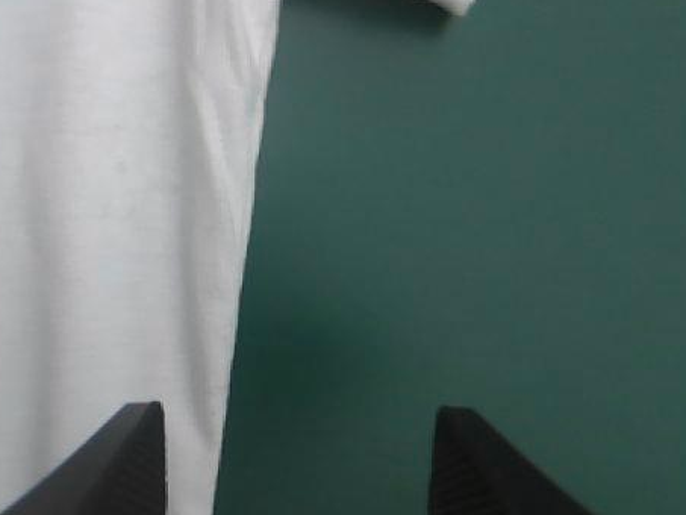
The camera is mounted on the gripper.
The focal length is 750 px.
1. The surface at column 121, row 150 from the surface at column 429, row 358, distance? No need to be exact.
4 inches
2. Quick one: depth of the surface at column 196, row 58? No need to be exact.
8 inches
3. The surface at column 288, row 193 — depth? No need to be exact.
8 inches
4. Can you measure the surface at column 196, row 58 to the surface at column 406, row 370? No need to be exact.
4 inches
